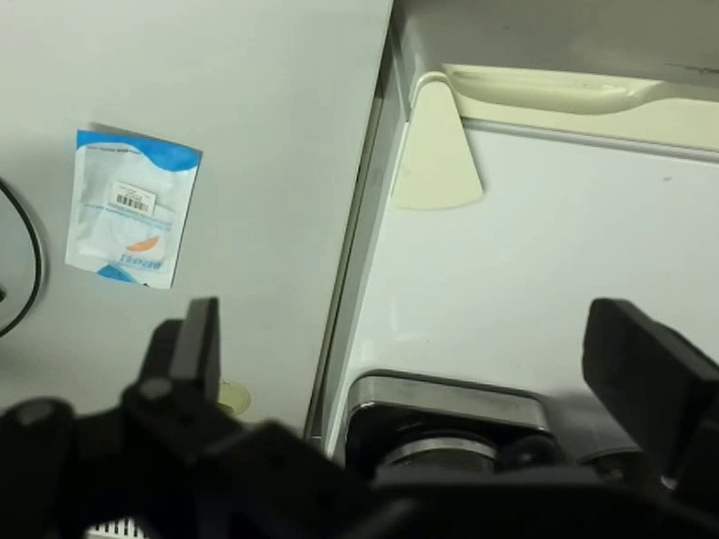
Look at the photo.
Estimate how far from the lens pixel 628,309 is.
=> 0.159 m
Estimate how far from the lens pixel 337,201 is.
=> 0.803 m
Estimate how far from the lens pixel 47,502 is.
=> 0.085 m
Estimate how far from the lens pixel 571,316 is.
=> 0.666 m
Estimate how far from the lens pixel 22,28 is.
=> 0.679 m
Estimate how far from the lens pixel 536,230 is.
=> 0.612 m
